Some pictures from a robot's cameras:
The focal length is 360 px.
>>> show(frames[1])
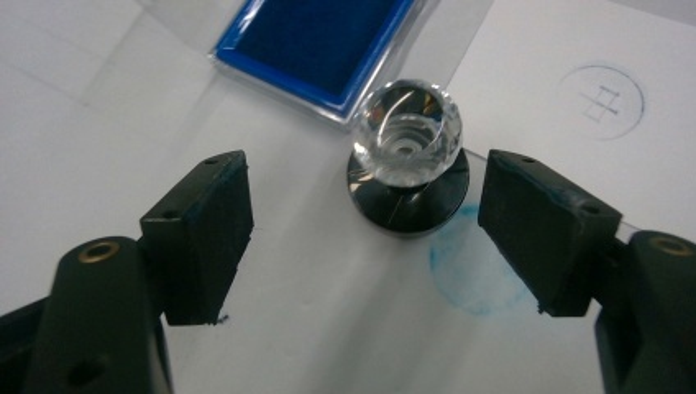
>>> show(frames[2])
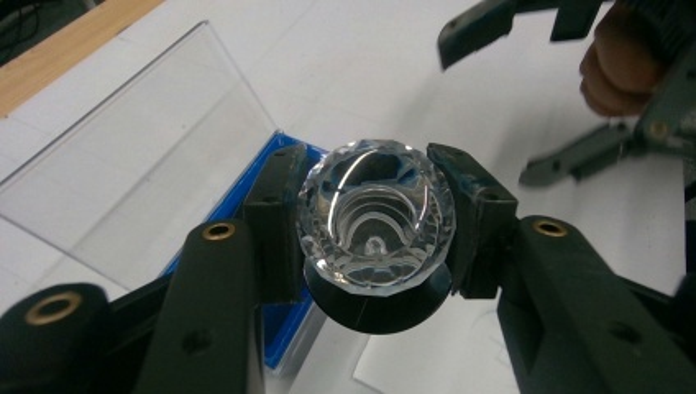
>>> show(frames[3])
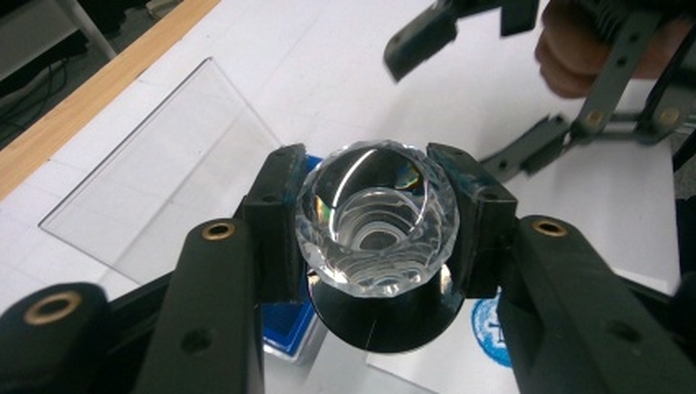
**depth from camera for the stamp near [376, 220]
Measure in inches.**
3.7 in

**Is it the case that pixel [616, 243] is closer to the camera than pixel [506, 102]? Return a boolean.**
true

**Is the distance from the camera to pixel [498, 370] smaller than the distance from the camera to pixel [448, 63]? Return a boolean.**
true

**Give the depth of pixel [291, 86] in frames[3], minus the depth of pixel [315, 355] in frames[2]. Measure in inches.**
6.3 in

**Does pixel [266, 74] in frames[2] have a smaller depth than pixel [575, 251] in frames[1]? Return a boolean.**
false

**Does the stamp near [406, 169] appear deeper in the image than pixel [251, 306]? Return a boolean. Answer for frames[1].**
false

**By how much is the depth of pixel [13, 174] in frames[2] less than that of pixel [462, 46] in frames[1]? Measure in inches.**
1.7 in

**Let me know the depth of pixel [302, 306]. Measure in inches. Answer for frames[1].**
6.7 in

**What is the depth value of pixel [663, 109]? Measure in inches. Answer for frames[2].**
5.2 in

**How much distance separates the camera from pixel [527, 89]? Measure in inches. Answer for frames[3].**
12.2 in

